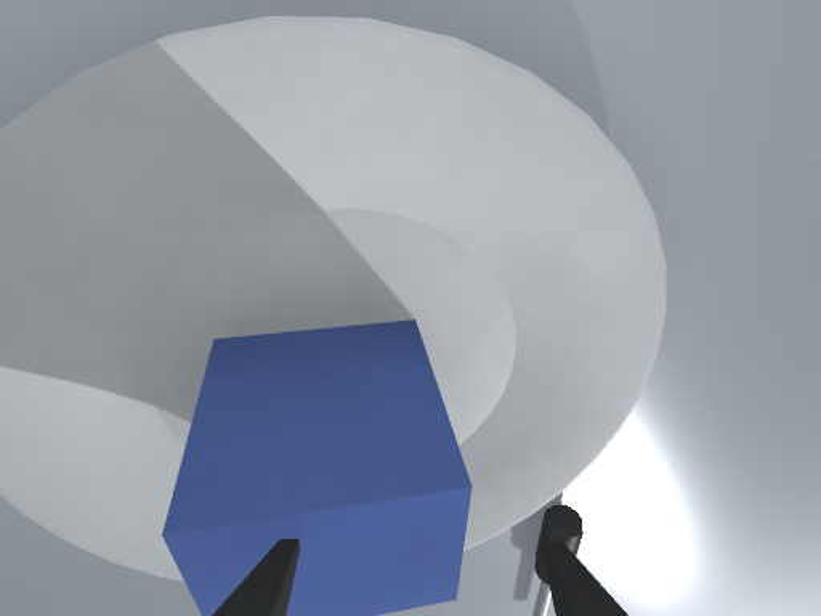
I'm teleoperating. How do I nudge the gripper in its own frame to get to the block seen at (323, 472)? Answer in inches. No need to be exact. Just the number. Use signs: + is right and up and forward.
(-1, 0, 1)

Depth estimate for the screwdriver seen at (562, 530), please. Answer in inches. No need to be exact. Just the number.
11

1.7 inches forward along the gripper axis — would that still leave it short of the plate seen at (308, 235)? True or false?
true

